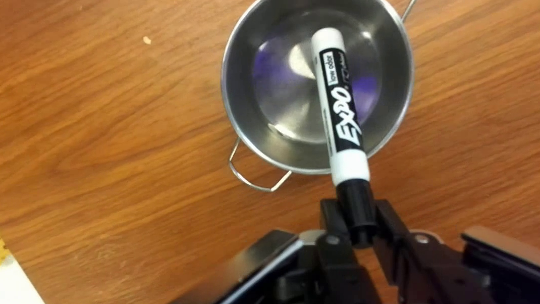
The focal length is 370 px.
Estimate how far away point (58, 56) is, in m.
0.268
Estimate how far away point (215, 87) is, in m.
0.265
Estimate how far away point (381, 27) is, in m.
0.192
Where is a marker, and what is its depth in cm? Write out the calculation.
Pixel: (348, 158)
Edges: (327, 140), (362, 134)
Size in pixels = √((362 - 327)² + (140 - 134)²) = 36 px
Physical size ≈ 1.6 cm
Depth = focal length · physical size / size in pixels = 370 · 1.6 / 36 = 16.4 cm
